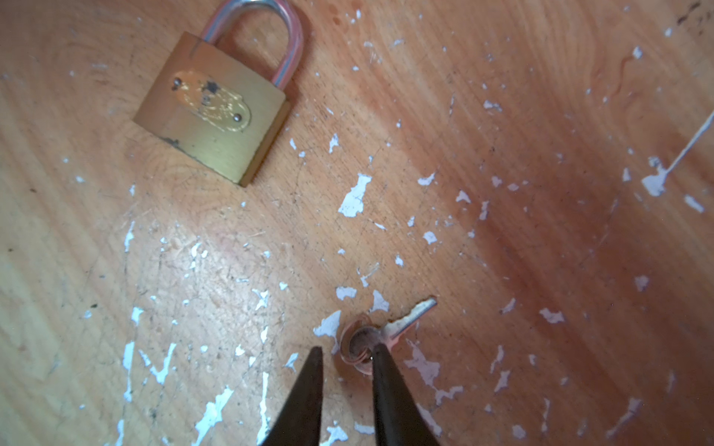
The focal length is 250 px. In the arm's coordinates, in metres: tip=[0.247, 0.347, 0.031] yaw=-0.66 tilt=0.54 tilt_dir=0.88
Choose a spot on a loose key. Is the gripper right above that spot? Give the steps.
Loose key: pixel (412, 314)
Spot straight below the gripper: (345, 340)
Offset right in the picture ~ 0.030 m
Offset up in the picture ~ 0.010 m
Picture right, in the arm's axes = (cos(yaw), sin(yaw)) = (cos(-0.66), sin(-0.66)) = (0.790, -0.613)
Picture up, in the arm's axes = (-sin(yaw), cos(yaw)) = (0.613, 0.790)
Move = offset right * picture right + offset up * picture up = 0.030 * (0.790, -0.613) + 0.010 * (0.613, 0.790) = (0.030, -0.010) m
Goal = tip + move = (0.247, 0.347) + (0.030, -0.010) = (0.277, 0.337) m
Distance to move = sqrt(0.030**2 + (-0.010)**2) = 0.032 m
Lined up (within 0.02 m)? 0.032 >= 0.02, so no
